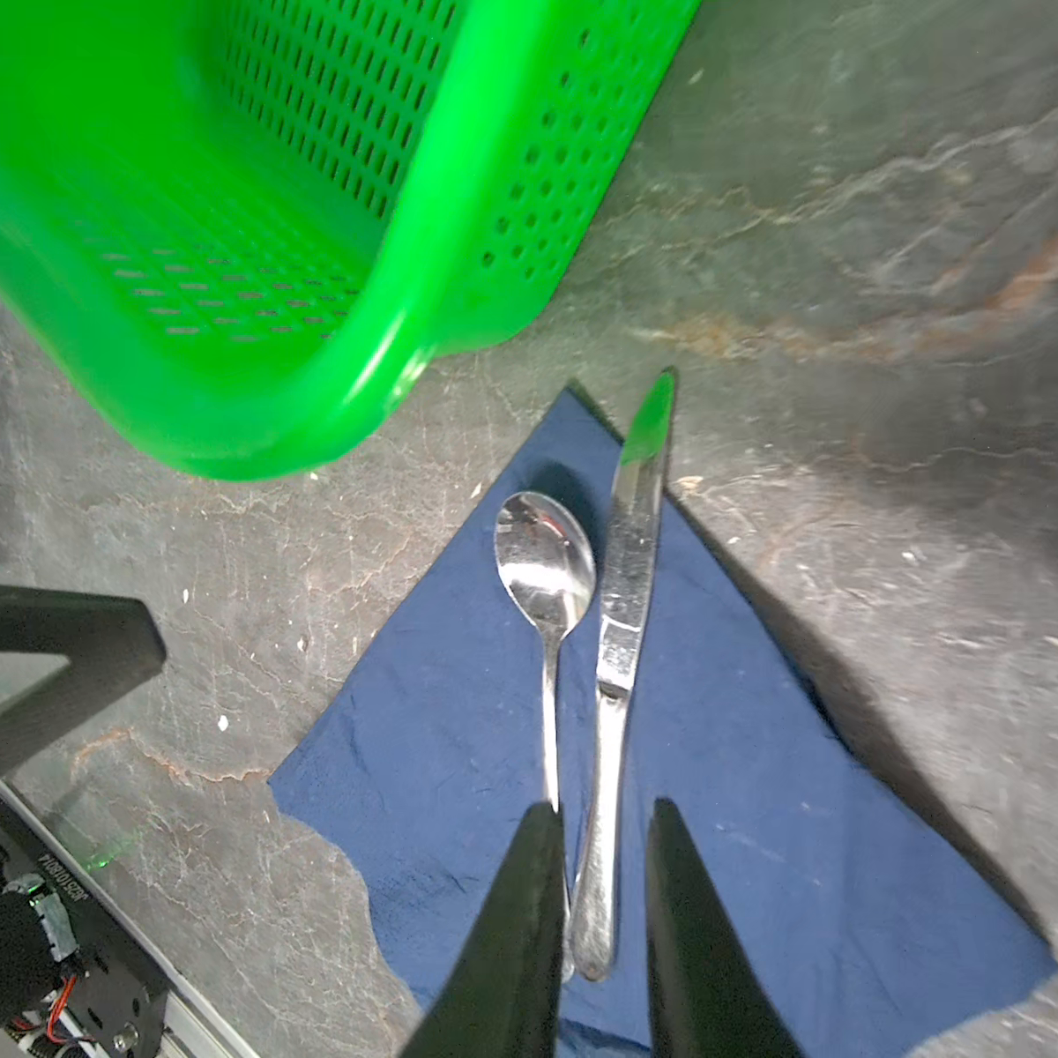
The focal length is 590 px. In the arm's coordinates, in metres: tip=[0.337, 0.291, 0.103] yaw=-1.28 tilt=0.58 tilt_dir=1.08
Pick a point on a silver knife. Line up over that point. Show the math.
Silver knife: pixel (624, 566)
Going straight down, the gripper lands at: (721, 672)
Offset right in the picture: about -0.032 m
Offset up in the picture: about 0.026 m
Picture right, in the arm's axes = (cos(yaw), sin(yaw)) = (cos(-1.28), sin(-1.28)) = (0.287, -0.958)
Picture up, in the arm's axes = (-sin(yaw), cos(yaw)) = (0.958, 0.287)
Move = offset right * picture right + offset up * picture up = -0.032 * (0.287, -0.958) + 0.026 * (0.958, 0.287) = (0.016, 0.038) m
Goal = tip + move = (0.337, 0.291) + (0.016, 0.038) = (0.353, 0.329) m
Distance to move = sqrt(0.016^2 + 0.038^2) = 0.041 m
Lined up already (within 0.02 m)? 0.041 >= 0.02, so no
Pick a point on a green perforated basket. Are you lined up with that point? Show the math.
Green perforated basket: pixel (232, 182)
Going straight down, the gripper lands at: (721, 672)
Offset right in the picture: about -0.167 m
Offset up in the picture: about 0.149 m
Picture right, in the arm's axes = (cos(yaw), sin(yaw)) = (cos(-1.28), sin(-1.28)) = (0.287, -0.958)
Picture up, in the arm's axes = (-sin(yaw), cos(yaw)) = (0.958, 0.287)
Move = offset right * picture right + offset up * picture up = -0.167 * (0.287, -0.958) + 0.149 * (0.958, 0.287) = (0.095, 0.203) m
Goal = tip + move = (0.337, 0.291) + (0.095, 0.203) = (0.432, 0.494) m
Distance to move = sqrt(0.095^2 + 0.203^2) = 0.224 m
Lined up (within 0.02 m)? 0.224 >= 0.02, so no
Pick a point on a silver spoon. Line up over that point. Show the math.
Silver spoon: pixel (545, 557)
Going straight down, the gripper lands at: (721, 672)
Offset right in the picture: about -0.058 m
Offset up in the picture: about 0.028 m
Picture right, in the arm's axes = (cos(yaw), sin(yaw)) = (cos(-1.28), sin(-1.28)) = (0.287, -0.958)
Picture up, in the arm's axes = (-sin(yaw), cos(yaw)) = (0.958, 0.287)
Move = offset right * picture right + offset up * picture up = -0.058 * (0.287, -0.958) + 0.028 * (0.958, 0.287) = (0.010, 0.064) m
Goal = tip + move = (0.337, 0.291) + (0.010, 0.064) = (0.347, 0.355) m
Distance to move = sqrt(0.010^2 + 0.064^2) = 0.065 m
Lined up already (within 0.02 m)? 0.065 >= 0.02, so no
